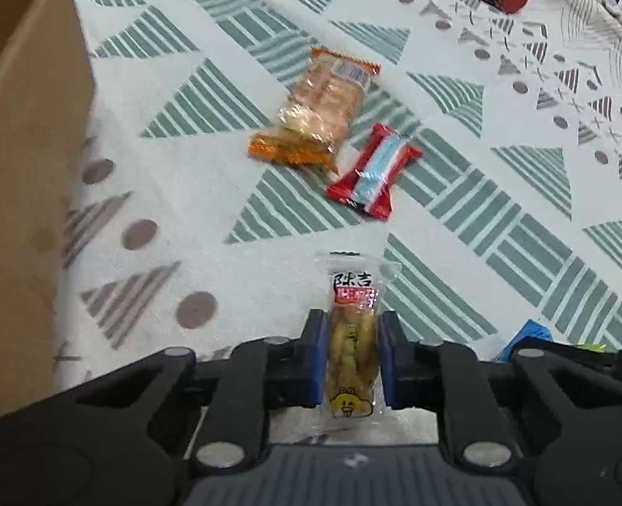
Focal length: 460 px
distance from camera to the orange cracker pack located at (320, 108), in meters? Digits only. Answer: 0.238
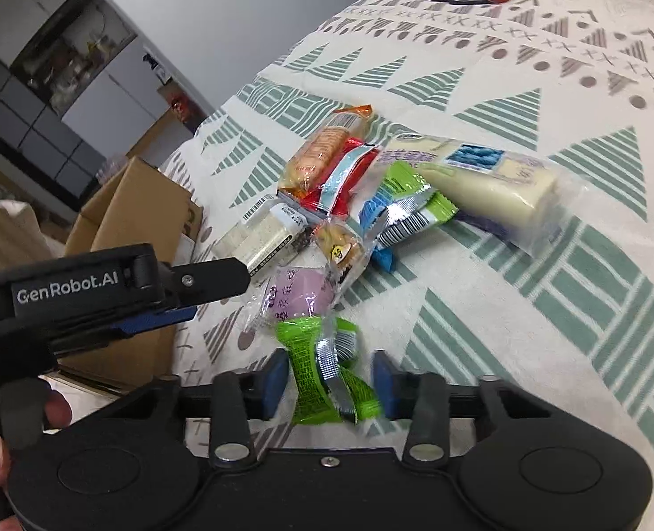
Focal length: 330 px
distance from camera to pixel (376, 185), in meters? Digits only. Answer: 0.222
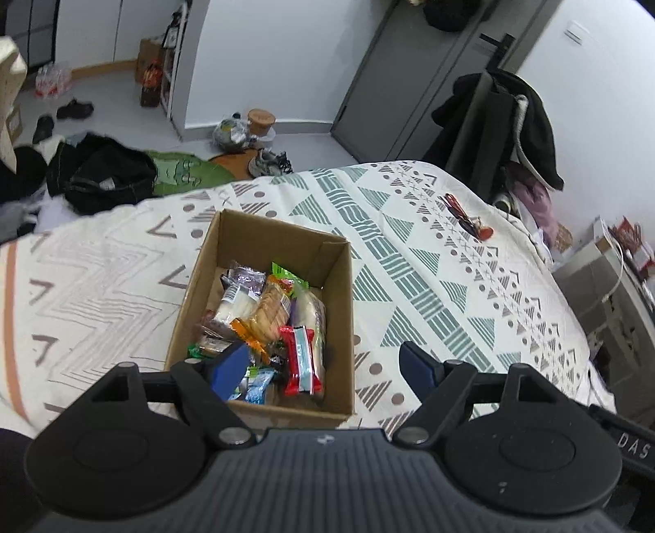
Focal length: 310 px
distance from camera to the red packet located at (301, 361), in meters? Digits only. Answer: 0.264
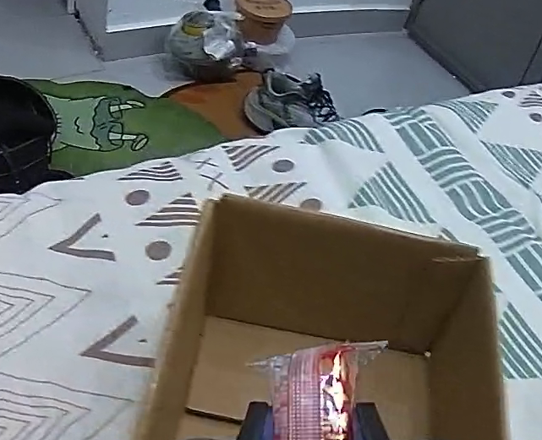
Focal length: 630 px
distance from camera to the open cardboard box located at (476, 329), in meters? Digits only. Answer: 0.309
